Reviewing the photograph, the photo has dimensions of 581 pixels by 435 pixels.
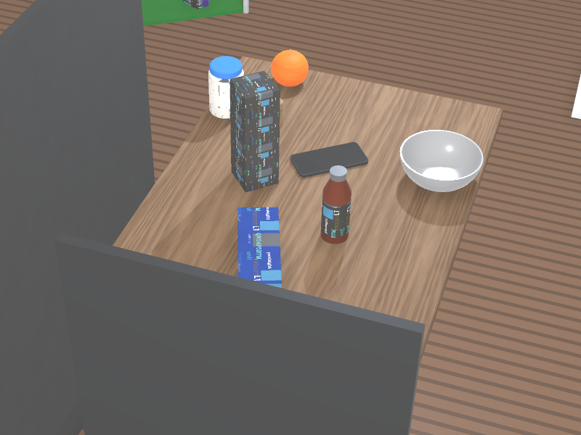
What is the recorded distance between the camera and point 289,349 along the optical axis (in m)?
1.787

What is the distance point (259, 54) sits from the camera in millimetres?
4039

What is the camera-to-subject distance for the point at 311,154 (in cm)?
221.6

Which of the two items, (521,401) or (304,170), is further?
(521,401)

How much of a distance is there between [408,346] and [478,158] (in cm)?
58.3

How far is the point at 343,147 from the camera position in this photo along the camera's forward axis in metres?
2.237

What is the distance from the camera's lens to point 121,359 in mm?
1944

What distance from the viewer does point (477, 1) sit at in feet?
14.309

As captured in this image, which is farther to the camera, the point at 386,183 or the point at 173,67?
the point at 173,67

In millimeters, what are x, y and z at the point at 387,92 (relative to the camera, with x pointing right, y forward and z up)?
(206, 2401, 267)

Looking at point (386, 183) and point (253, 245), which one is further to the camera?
point (386, 183)

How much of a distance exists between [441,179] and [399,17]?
2281 mm

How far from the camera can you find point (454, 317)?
10.048 ft

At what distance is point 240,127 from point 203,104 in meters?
1.762

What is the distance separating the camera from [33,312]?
2.337m

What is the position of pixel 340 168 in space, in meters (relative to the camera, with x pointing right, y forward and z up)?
(0.088, 1.958, 0.085)

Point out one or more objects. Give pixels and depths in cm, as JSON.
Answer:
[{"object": "bottle", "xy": [335, 206], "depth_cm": 197.4}, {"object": "jar", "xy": [221, 84], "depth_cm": 225.2}]

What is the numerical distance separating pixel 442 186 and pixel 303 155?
0.290 meters
